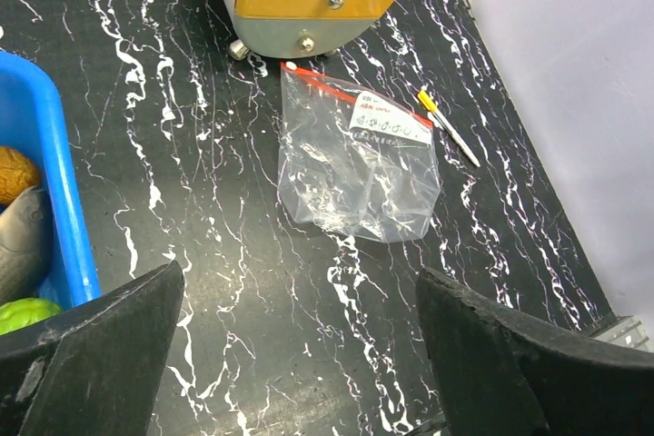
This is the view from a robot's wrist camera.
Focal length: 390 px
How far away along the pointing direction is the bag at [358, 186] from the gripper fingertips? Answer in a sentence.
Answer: The approach depth from the fingertips to the bag is about 31.2 centimetres.
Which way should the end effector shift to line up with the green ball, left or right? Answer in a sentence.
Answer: Relative to the gripper, the green ball is on the left.
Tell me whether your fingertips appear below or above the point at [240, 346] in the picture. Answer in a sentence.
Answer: In the picture, the fingertips are above the point at [240, 346].
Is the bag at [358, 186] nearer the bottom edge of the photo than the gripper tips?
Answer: Nope.
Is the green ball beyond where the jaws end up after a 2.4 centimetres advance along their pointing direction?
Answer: yep
